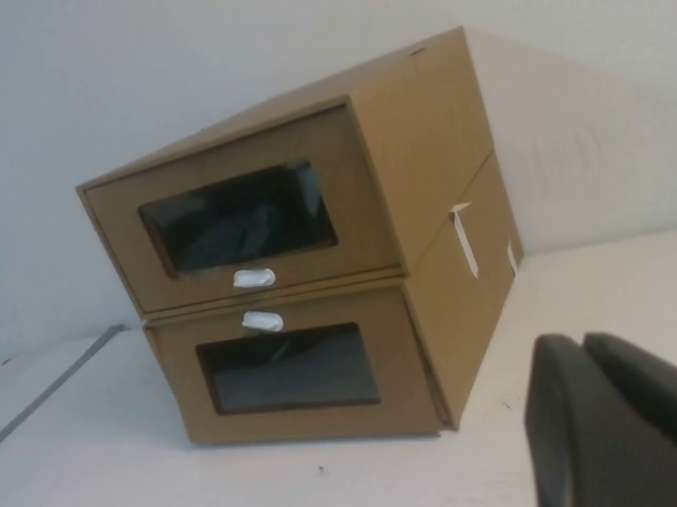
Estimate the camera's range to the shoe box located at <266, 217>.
roughly 0.53 meters

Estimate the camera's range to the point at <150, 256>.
roughly 0.59 meters

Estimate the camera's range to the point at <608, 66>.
roughly 0.71 meters

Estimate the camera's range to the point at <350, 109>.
roughly 0.45 meters

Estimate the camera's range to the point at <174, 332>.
roughly 0.62 meters

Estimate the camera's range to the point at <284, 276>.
roughly 0.54 meters

